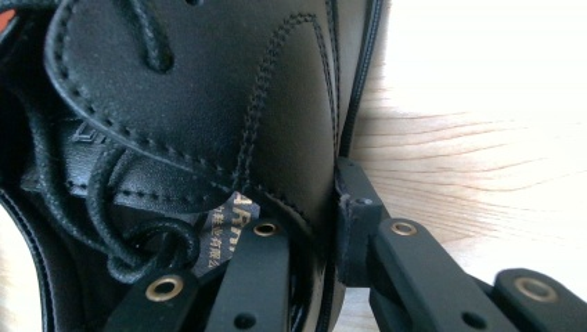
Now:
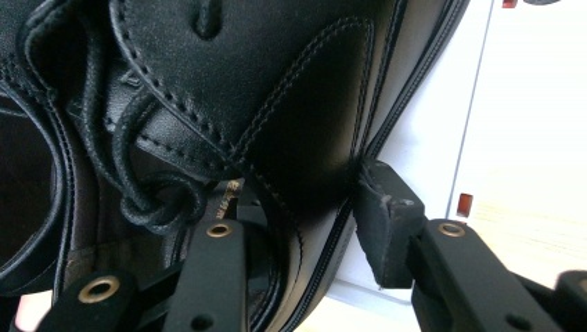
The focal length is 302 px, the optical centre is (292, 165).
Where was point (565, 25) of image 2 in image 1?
out of view
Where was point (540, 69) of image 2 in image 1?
out of view
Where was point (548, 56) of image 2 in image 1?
out of view
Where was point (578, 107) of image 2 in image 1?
out of view
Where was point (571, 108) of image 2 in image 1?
out of view
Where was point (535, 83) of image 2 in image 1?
out of view
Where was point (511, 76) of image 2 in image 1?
out of view
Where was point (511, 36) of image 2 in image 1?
out of view
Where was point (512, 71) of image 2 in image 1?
out of view
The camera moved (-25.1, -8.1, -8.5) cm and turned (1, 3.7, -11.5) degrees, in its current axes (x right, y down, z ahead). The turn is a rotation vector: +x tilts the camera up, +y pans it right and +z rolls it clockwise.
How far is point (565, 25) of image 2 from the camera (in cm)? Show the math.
Same point in image 1: out of view, so can't triangulate
Estimated depth ~ 23.6 cm
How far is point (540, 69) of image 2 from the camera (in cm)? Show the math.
Same point in image 1: out of view, so can't triangulate
Estimated depth ~ 24.6 cm
